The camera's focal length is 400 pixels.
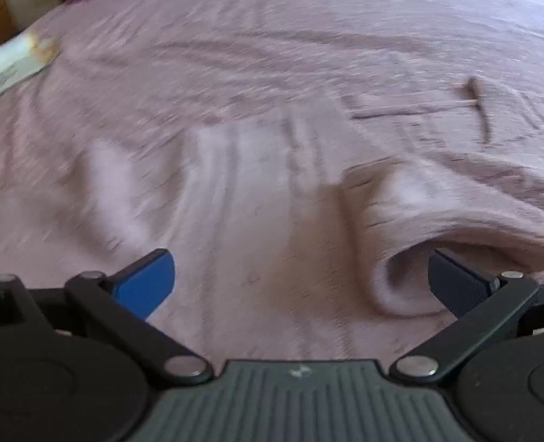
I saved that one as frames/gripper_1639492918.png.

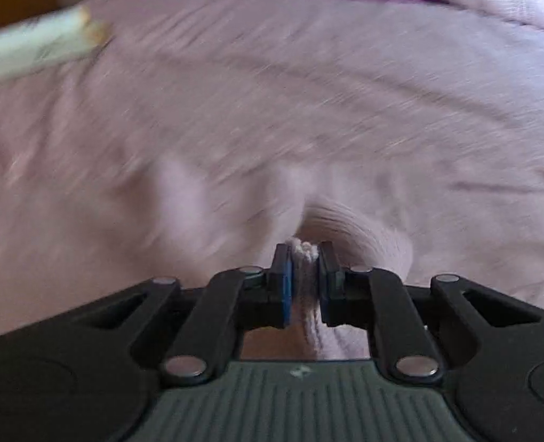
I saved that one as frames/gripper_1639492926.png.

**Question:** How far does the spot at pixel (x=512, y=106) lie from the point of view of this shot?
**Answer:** 42 cm

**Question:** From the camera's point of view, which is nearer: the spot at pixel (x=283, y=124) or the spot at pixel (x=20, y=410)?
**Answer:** The spot at pixel (x=20, y=410)

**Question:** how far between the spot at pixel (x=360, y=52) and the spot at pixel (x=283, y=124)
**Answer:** 26 cm

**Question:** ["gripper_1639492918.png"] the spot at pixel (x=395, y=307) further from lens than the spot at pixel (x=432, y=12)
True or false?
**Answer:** False

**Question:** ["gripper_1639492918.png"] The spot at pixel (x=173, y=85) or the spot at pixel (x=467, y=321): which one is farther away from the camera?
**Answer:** The spot at pixel (x=173, y=85)

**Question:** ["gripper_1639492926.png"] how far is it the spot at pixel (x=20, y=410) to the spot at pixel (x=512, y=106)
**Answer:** 53 cm

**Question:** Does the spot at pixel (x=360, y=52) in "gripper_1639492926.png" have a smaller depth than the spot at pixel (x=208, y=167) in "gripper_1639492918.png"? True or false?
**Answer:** False

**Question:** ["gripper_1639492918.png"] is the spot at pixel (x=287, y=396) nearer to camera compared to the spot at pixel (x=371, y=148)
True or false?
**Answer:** True

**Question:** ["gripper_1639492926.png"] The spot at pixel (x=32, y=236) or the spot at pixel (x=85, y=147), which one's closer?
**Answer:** The spot at pixel (x=32, y=236)

